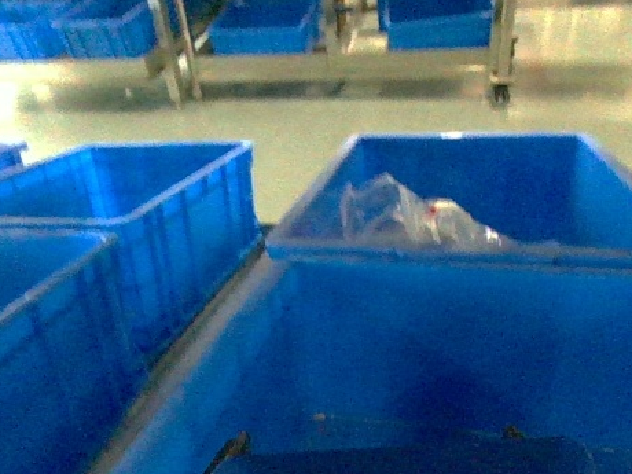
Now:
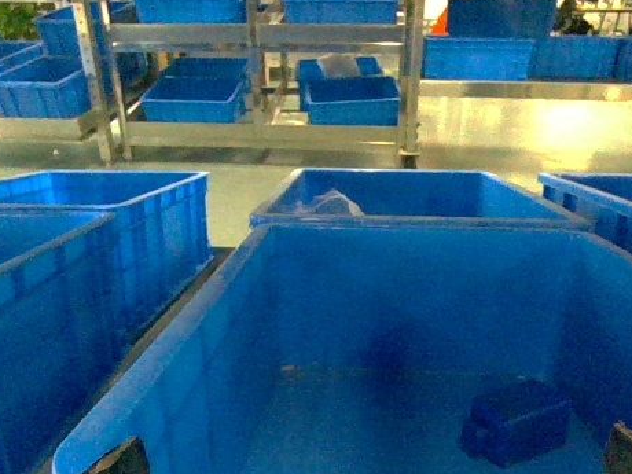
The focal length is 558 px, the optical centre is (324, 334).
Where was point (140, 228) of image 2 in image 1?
[160, 235]
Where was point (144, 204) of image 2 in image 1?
[163, 206]
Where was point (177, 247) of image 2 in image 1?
[214, 238]
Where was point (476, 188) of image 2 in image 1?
[569, 160]
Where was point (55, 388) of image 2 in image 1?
[41, 464]
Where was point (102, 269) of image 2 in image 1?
[103, 307]
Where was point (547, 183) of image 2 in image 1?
out of view
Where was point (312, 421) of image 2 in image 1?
out of view
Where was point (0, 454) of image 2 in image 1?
out of view
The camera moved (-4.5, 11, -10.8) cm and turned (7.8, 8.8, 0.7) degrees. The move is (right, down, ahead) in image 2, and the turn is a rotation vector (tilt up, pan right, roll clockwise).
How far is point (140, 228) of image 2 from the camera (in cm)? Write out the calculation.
Match in image 1: (160, 235)
Lens distortion: small
Corrected for the turn = (160, 235) rotated by (-7.8, -8.8, -0.7) degrees = (64, 311)
Parallax in y = 311 − 228 = 83 px
Pixels from centre = 311 − 334 = -23 px
Depth = (focal length × move down − pixels from centre × move ahead) ÷ parallax = (558 × 11 − (-23) × (-10.8)) ÷ 83 = (6138 − 248.4) ÷ 83 = 5889.6 ÷ 83 = 71.0 cm
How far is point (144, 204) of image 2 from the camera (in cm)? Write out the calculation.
Match in image 1: (163, 206)
Lens distortion: small
Corrected for the turn = (163, 206) rotated by (-7.8, -8.8, -0.7) degrees = (69, 282)
Parallax in y = 282 − 204 = 78 px
Pixels from centre = 282 − 334 = -52 px
Depth = (focal length × move down − pixels from centre × move ahead) ÷ parallax = (558 × 11 − (-52) × (-10.8)) ÷ 78 = (6138 − 561.6) ÷ 78 = 5576.4 ÷ 78 = 71.5 cm
